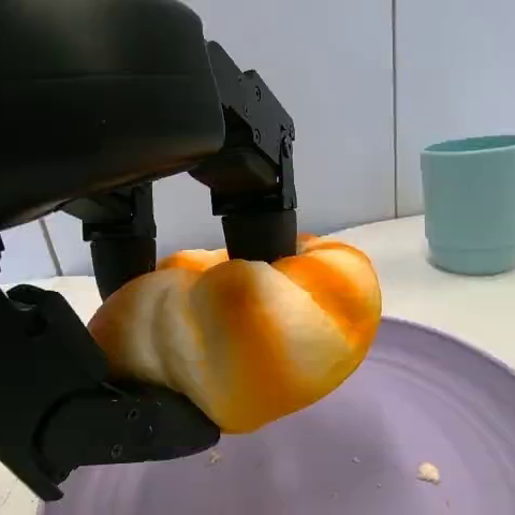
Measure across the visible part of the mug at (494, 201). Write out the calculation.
Actual size ≈ 10.0 cm
Opposite edges: (494, 135), (494, 274)
Size in the image = 274 - 135 = 139 px
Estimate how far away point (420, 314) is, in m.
0.269
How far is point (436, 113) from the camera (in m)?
0.420
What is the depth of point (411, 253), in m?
0.355
